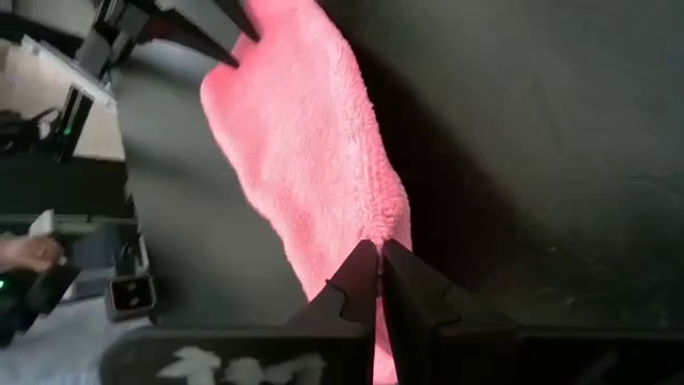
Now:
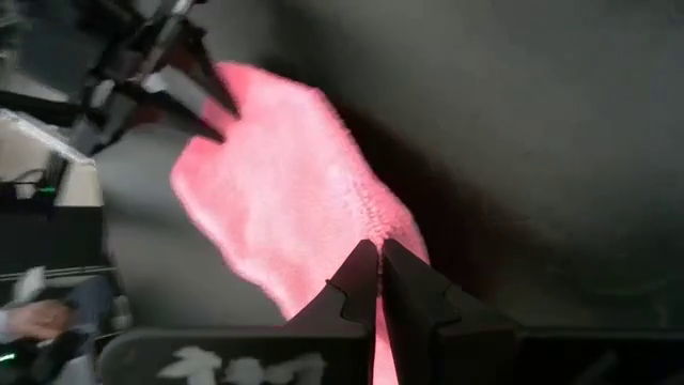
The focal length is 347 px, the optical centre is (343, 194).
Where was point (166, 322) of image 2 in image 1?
[184, 271]
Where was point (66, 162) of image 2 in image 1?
[85, 100]
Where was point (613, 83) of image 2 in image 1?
out of view
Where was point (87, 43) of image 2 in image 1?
out of view
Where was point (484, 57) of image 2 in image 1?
out of view
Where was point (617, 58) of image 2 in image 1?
out of view
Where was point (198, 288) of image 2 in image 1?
[222, 238]
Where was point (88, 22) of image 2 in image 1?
out of view
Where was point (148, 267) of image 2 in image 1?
[168, 215]
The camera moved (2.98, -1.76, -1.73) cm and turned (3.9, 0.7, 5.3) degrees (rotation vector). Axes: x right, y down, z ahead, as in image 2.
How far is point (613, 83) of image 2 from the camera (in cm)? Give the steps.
Match in image 1: out of view, so can't triangulate
Estimated depth ≈ 14.2 cm
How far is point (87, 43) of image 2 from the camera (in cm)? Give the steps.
Match in image 1: out of view, so can't triangulate
Estimated depth ≈ 22.5 cm
